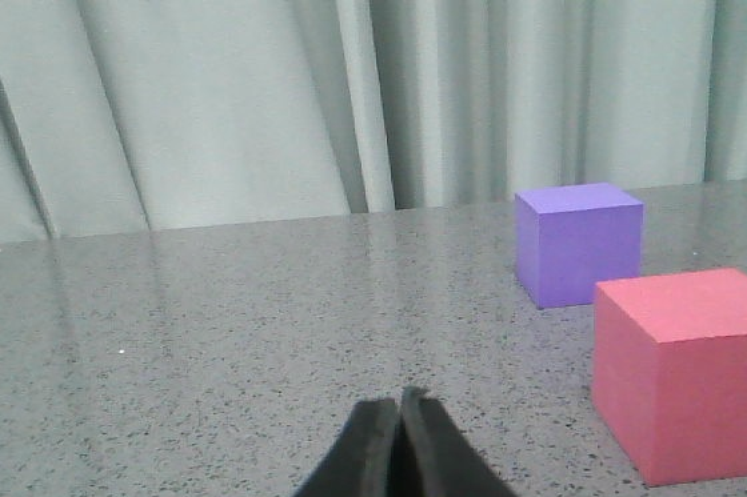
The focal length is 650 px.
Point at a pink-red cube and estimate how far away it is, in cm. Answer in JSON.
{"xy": [707, 360], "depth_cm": 22.2}
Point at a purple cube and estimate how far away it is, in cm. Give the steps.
Position in the image: (576, 232)
Endpoints: (516, 246), (640, 244)
Size in the image = √((640 - 516)² + (246 - 244)²) = 124 px
True size ≈ 7.7 cm
Distance = focal length · true size / size in the image = 650 · 7.7 / 124 = 40.4 cm
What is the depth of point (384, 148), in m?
0.625
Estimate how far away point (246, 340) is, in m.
0.387
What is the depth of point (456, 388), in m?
0.315
